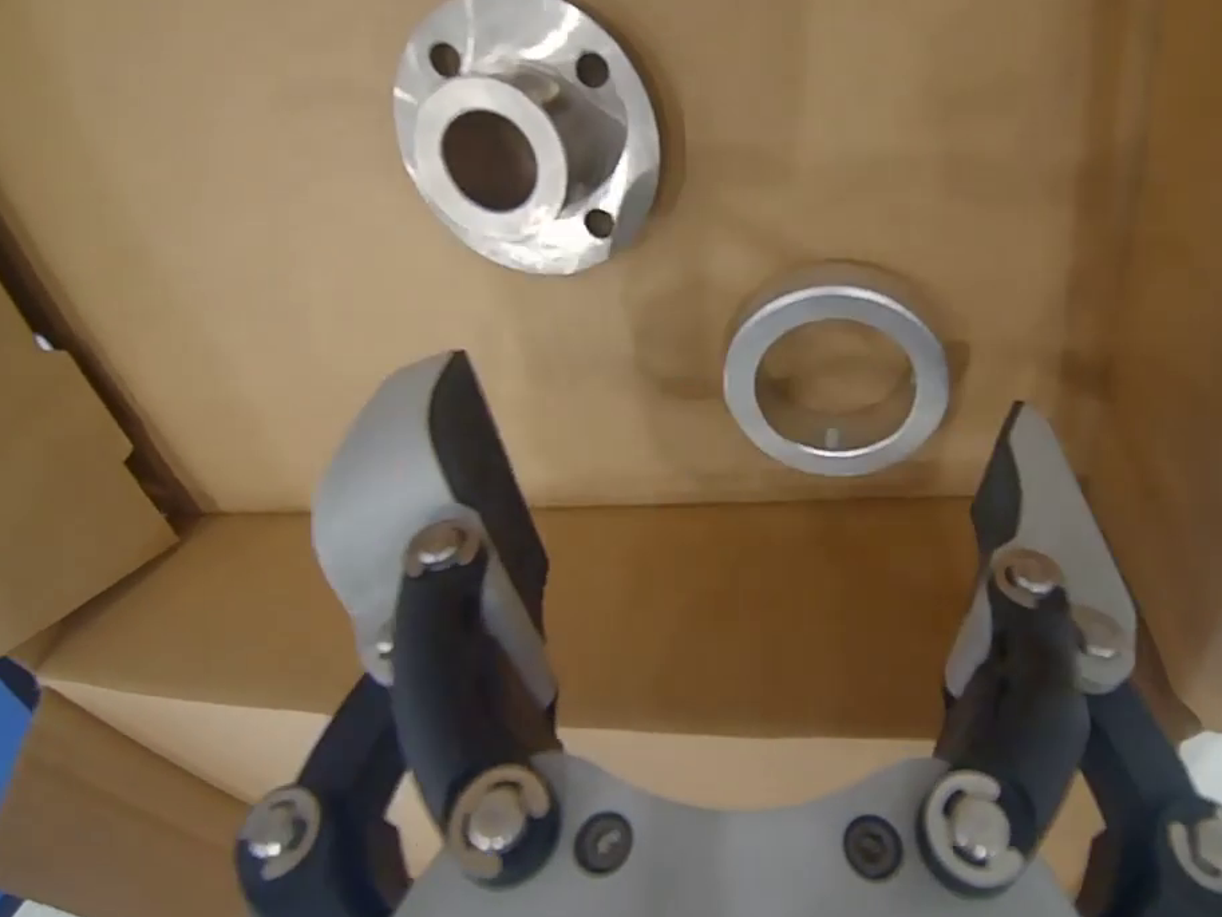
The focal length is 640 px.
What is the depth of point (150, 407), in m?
0.186
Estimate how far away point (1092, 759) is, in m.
0.081
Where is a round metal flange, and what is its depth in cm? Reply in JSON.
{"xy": [524, 114], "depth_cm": 11.3}
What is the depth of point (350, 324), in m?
0.161
